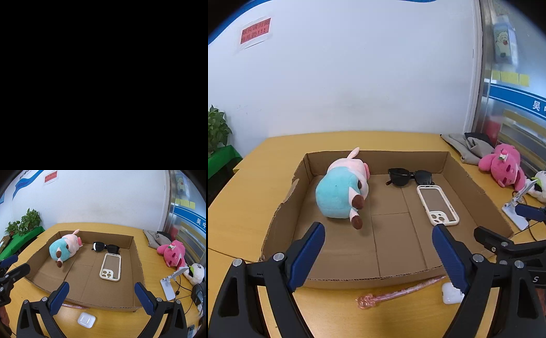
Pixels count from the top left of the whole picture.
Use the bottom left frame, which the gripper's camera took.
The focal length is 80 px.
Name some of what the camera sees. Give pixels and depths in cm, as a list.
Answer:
- pen (76,306): 19.6 cm

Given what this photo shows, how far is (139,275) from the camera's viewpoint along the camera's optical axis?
0.731ft

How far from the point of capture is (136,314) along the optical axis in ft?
0.606

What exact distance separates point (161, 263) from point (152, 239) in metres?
0.233

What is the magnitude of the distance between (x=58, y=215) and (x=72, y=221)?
9.29 inches

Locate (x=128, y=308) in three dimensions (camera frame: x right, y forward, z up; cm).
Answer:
(5.6, 13.7, -10.4)

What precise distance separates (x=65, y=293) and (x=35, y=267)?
12.31 inches

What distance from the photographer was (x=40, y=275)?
265 millimetres

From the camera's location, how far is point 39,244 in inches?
18.72

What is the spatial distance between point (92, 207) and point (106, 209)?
151 mm

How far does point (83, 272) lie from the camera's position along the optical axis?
0.986ft

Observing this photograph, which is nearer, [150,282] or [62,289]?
[62,289]

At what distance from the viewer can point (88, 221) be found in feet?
2.723

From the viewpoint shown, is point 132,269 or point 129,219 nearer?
point 132,269

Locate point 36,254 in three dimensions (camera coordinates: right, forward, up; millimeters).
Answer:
(-302, 269, 24)

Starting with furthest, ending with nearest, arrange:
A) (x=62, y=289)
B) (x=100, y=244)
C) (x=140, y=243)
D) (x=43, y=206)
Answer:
1. (x=43, y=206)
2. (x=140, y=243)
3. (x=100, y=244)
4. (x=62, y=289)

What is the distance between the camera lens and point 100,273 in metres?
0.286

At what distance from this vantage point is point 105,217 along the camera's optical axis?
77.2cm
